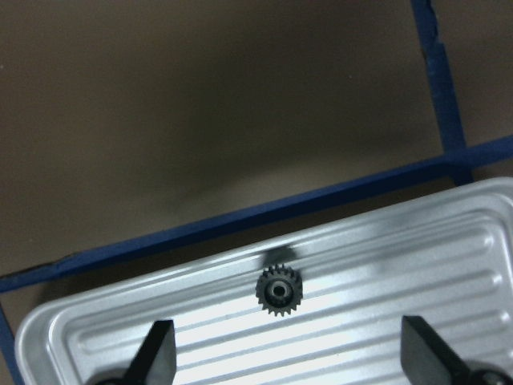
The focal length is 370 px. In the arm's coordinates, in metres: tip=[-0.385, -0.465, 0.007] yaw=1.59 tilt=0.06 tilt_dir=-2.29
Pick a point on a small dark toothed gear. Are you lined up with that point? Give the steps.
Small dark toothed gear: at (279, 289)
Going straight down, the gripper lands at: (285, 320)
Error right in the image ≈ -0.003 m
Error up in the image ≈ 0.012 m
Image right, in the arm's axes = (cos(yaw), sin(yaw)) = (cos(1.59), sin(1.59)) = (-0.019, 1.000)
Image up, in the arm's axes = (-sin(yaw), cos(yaw)) = (-1.000, -0.019)
Move = error right × image right + error up × image up = -0.003 × (-0.019, 1.000) + 0.012 × (-1.000, -0.019) = (-0.012, -0.003) m
New position = tip + move = (-0.385, -0.465) + (-0.012, -0.003) = (-0.397, -0.468) m
Length of the move = √((-0.012)² + (-0.003)²) = 0.012 m
Lined up (within 0.02 m)? 0.012 < 0.02, so yes
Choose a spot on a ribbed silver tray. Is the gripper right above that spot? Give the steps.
Ribbed silver tray: at (425, 257)
Going straight down, the gripper lands at: (285, 320)
Error right in the image ≈ 0.065 m
Error up in the image ≈ 0.024 m
Image right, in the arm's axes = (cos(yaw), sin(yaw)) = (cos(1.59), sin(1.59)) = (-0.019, 1.000)
Image up, in the arm's axes = (-sin(yaw), cos(yaw)) = (-1.000, -0.019)
Move = error right × image right + error up × image up = 0.065 × (-0.019, 1.000) + 0.024 × (-1.000, -0.019) = (-0.025, 0.065) m
New position = tip + move = (-0.385, -0.465) + (-0.025, 0.065) = (-0.410, -0.400) m
Length of the move = √((-0.025)² + 0.065²) = 0.070 m
Lined up (within 0.02 m)? 0.070 ≥ 0.02, so no
